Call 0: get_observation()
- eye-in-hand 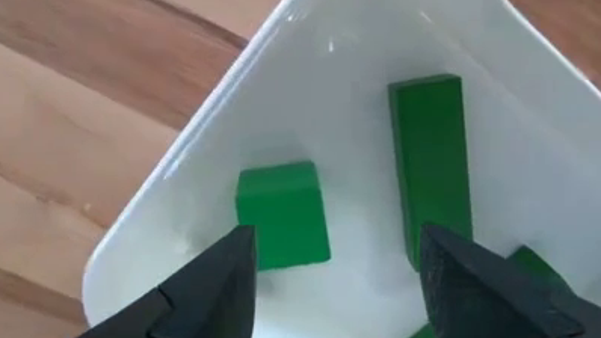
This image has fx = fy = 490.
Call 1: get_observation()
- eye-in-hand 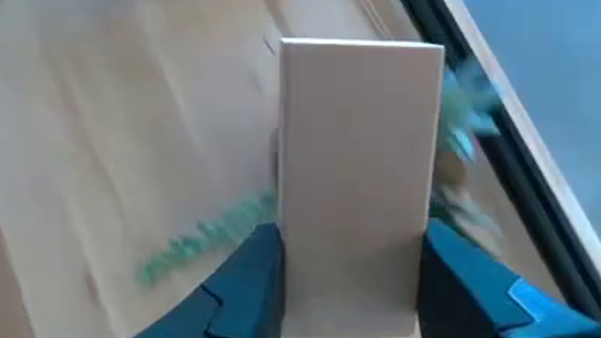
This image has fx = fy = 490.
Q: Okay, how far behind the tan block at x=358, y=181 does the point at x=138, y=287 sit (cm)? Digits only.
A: 22
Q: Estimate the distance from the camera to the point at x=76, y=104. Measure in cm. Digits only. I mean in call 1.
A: 34
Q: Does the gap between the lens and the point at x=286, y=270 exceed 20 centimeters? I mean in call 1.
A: no
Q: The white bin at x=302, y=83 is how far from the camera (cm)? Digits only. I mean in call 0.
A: 19
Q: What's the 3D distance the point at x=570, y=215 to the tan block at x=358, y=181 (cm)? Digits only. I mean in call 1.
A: 30
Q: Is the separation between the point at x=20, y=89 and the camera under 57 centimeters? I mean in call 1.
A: yes
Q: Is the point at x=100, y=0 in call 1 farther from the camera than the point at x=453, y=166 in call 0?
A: yes
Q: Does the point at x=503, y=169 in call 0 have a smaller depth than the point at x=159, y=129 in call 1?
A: yes
